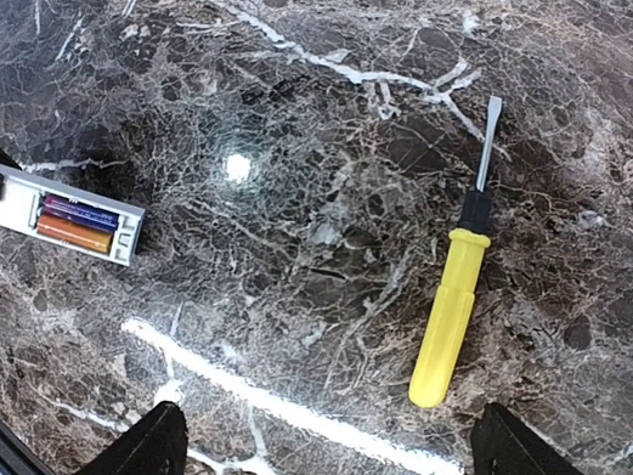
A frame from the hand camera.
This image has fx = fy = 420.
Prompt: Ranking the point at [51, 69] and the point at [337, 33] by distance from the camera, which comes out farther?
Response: Between the point at [51, 69] and the point at [337, 33], the more distant from the lens is the point at [51, 69].

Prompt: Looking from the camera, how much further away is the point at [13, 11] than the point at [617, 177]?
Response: How much farther the point at [13, 11] is than the point at [617, 177] from the camera: 13.1 cm.

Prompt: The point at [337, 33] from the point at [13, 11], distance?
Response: Between the point at [337, 33] and the point at [13, 11], the distance is 34.9 cm.

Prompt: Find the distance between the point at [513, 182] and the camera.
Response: Measured from the camera, the point at [513, 182] is 18.2 cm away.

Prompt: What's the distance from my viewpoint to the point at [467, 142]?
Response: The point at [467, 142] has a depth from the camera of 18.9 cm.

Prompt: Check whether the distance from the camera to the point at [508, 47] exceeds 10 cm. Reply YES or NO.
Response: YES

